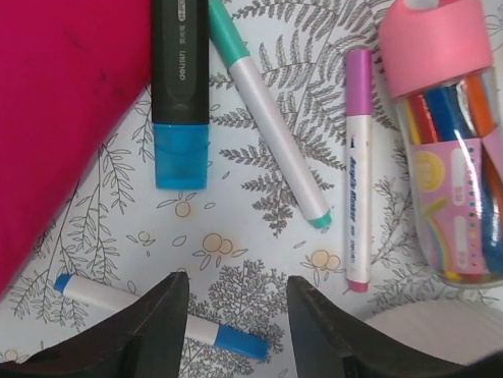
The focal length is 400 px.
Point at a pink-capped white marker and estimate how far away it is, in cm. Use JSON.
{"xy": [357, 58], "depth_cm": 19.0}
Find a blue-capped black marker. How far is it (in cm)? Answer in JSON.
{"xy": [179, 7], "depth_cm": 17.1}
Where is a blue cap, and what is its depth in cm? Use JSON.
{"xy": [179, 144], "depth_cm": 18.9}
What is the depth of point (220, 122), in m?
0.204
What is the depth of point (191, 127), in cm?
18.7
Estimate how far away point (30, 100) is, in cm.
18.2
